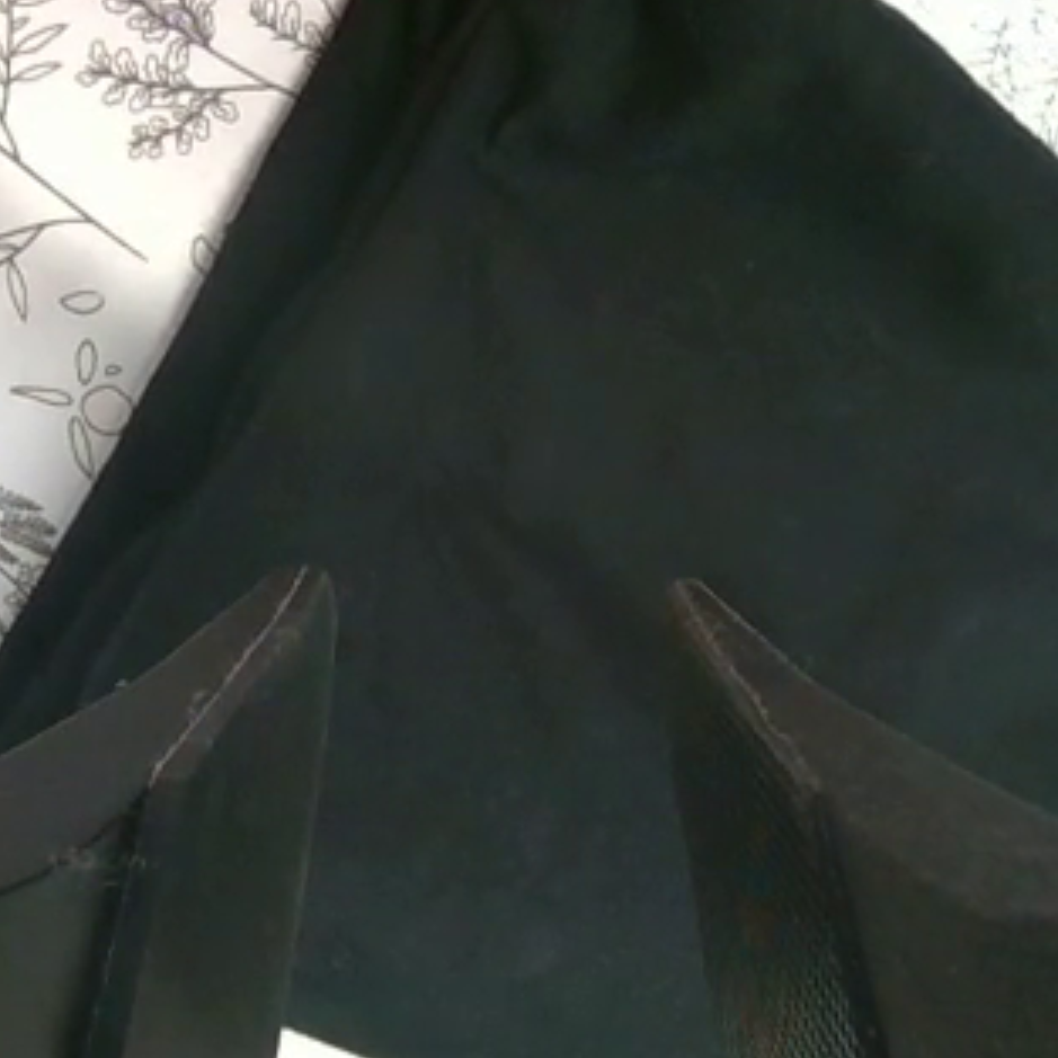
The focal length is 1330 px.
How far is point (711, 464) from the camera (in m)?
0.26
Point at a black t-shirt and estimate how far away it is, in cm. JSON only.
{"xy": [796, 305], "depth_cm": 25.9}
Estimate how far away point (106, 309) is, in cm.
21.2
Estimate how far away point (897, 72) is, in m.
0.25
